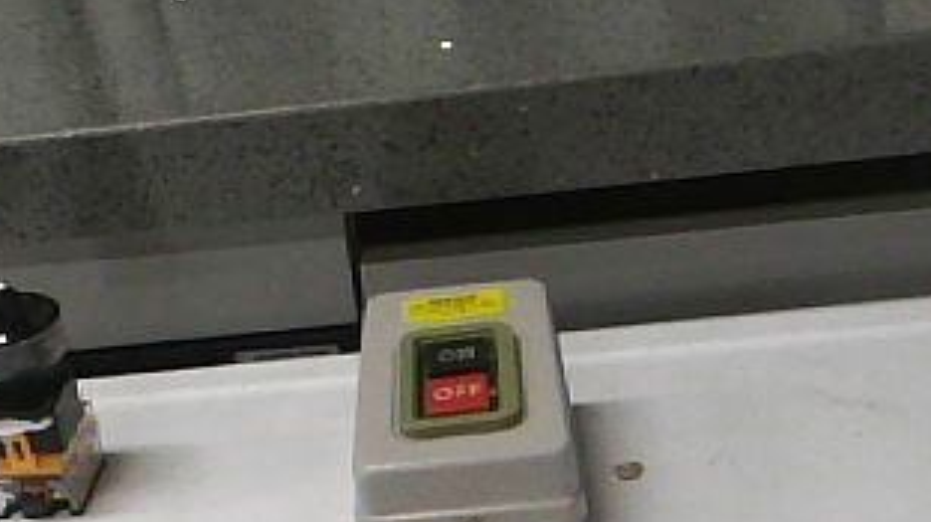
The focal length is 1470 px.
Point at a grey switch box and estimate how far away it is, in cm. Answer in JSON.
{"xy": [466, 469], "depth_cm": 37.0}
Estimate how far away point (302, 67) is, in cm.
51.6
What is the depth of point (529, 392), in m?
0.392
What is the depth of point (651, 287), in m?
0.519
